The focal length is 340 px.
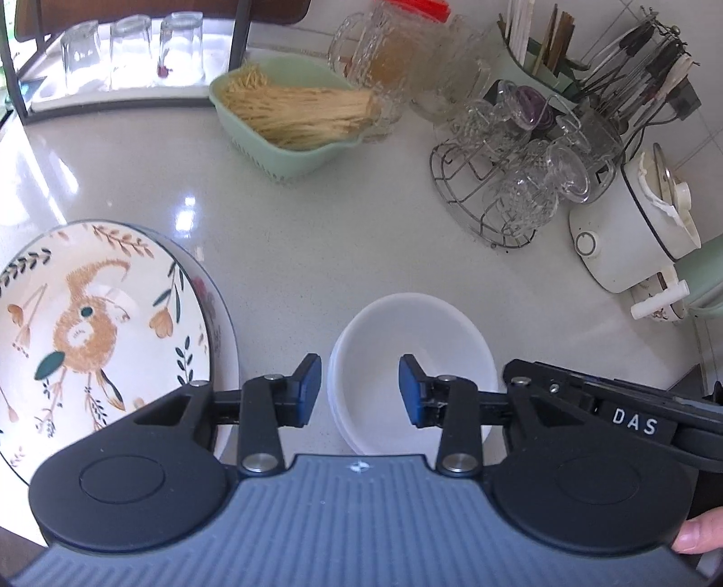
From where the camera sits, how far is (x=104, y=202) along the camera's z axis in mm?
230

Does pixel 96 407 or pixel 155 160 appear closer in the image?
pixel 96 407

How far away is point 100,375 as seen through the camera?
0.527ft

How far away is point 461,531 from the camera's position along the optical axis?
42 millimetres

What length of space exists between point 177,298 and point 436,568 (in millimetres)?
202

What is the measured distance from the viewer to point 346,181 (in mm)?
330

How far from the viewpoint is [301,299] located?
0.262m

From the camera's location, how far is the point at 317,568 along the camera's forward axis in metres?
0.035

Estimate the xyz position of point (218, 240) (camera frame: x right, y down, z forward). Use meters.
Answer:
(-0.115, -0.036, 0.257)

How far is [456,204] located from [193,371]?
320mm

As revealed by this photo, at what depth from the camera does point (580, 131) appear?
0.336 meters

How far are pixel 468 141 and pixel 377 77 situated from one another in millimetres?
123

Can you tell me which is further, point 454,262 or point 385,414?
point 454,262

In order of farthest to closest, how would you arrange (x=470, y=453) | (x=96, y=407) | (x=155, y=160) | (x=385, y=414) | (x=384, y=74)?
(x=384, y=74), (x=155, y=160), (x=385, y=414), (x=96, y=407), (x=470, y=453)

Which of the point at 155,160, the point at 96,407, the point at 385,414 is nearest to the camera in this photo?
the point at 96,407

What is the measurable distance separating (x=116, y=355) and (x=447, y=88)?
0.453 meters

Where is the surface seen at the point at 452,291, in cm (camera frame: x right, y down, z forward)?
(8.7, 0.6, 31.9)

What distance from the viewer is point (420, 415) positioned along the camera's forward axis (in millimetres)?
104

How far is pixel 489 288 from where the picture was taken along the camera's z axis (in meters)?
0.339

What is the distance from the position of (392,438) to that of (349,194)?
223 millimetres

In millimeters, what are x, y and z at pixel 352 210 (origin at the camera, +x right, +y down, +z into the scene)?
(-8, -70, 316)

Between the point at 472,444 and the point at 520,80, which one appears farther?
the point at 520,80

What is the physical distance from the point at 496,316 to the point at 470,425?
27.6 centimetres
